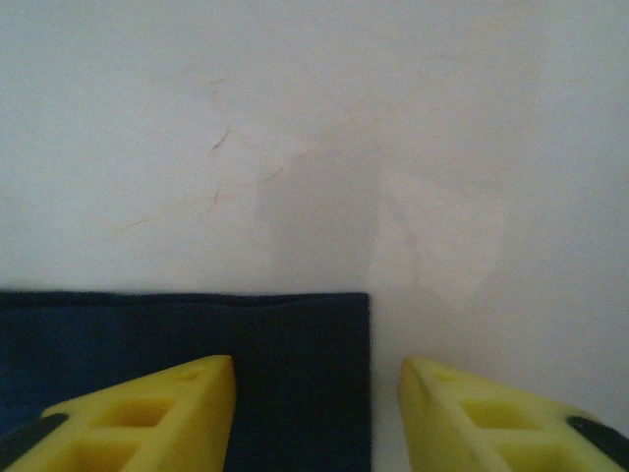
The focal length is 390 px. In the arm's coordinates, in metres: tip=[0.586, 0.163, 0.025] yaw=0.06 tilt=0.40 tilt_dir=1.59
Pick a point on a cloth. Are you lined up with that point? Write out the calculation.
Cloth: pixel (298, 348)
Going straight down, the gripper lands at: (318, 372)
Error right in the picture ≈ -0.005 m
Error up in the picture ≈ 0.006 m
Picture right, in the arm's axes = (cos(yaw), sin(yaw)) = (cos(0.06), sin(0.06)) = (0.998, 0.060)
Picture up, in the arm's axes = (-sin(yaw), cos(yaw)) = (-0.060, 0.998)
Move = error right × picture right + error up × picture up = -0.005 × (0.998, 0.060) + 0.006 × (-0.060, 0.998) = (-0.005, 0.006) m
Target = tip + move = (0.586, 0.163) + (-0.005, 0.006) = (0.581, 0.169) m
Length of the move = √((-0.005)² + 0.006²) = 0.008 m
Lined up (within 0.02 m)? 0.008 < 0.02, so yes
